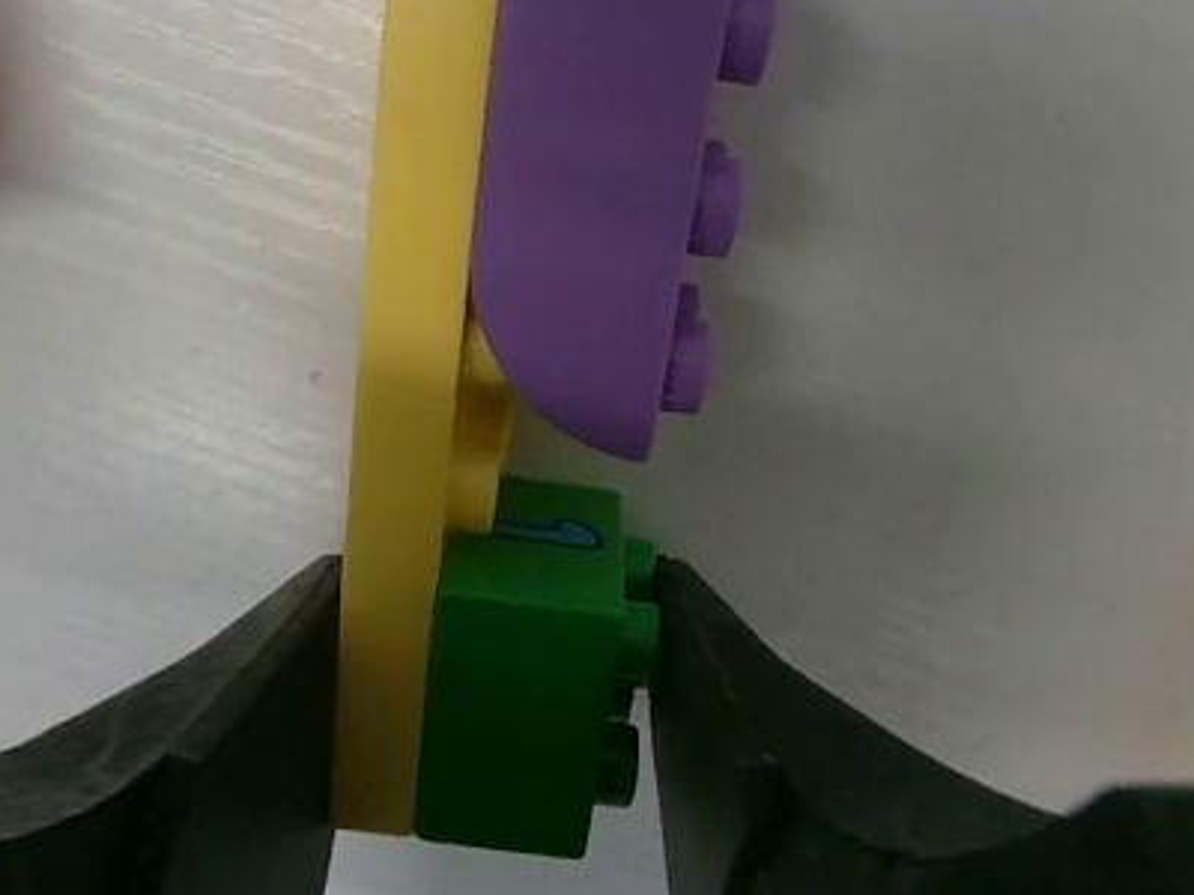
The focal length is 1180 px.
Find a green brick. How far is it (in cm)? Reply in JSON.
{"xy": [541, 613], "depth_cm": 11.8}
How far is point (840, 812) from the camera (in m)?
0.072
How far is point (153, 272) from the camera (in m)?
0.140
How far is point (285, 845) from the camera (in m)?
0.116
